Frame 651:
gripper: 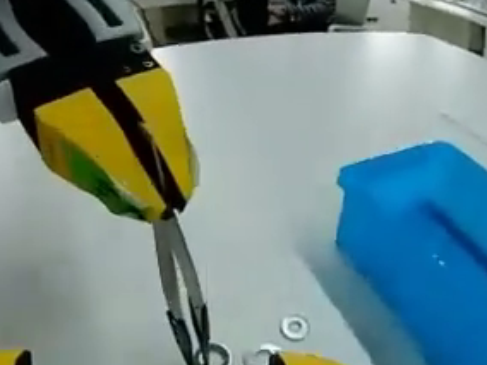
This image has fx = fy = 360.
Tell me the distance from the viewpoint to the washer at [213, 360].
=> 16.2 centimeters.
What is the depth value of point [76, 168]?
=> 10.2 centimeters.
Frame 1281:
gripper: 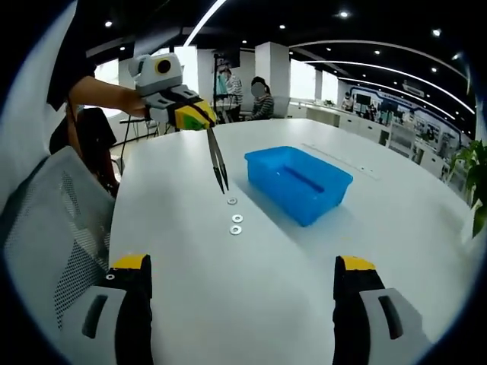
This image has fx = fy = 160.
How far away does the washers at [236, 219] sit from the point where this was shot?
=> 22.5 centimeters.
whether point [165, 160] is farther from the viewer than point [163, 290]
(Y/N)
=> Y.
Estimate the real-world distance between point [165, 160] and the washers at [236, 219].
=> 30.2 centimeters.
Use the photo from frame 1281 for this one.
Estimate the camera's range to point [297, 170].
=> 33.5 centimeters.
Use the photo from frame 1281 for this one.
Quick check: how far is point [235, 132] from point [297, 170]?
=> 39.1 centimeters.
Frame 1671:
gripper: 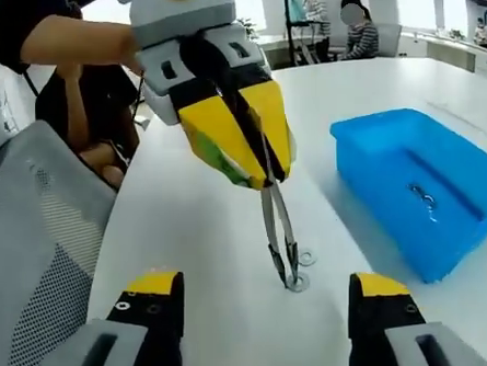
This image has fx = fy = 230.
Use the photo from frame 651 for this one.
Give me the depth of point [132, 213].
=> 10.2 centimeters.
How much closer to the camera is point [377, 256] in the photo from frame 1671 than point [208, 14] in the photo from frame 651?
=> 200.8 centimeters.
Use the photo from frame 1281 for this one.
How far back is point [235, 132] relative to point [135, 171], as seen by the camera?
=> 28.2 centimeters.
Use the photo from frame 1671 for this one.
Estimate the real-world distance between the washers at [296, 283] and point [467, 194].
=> 18.8 centimeters.
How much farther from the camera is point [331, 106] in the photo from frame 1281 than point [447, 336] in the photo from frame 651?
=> 409.4 centimeters.
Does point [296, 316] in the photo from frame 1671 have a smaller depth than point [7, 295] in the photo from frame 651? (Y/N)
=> Y.
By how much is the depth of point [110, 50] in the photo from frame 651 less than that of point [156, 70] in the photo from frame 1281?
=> 4.6 centimeters.
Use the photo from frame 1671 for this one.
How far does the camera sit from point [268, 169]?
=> 8.9 centimeters.
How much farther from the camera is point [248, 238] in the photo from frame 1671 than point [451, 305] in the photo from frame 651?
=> 4.4 centimeters.
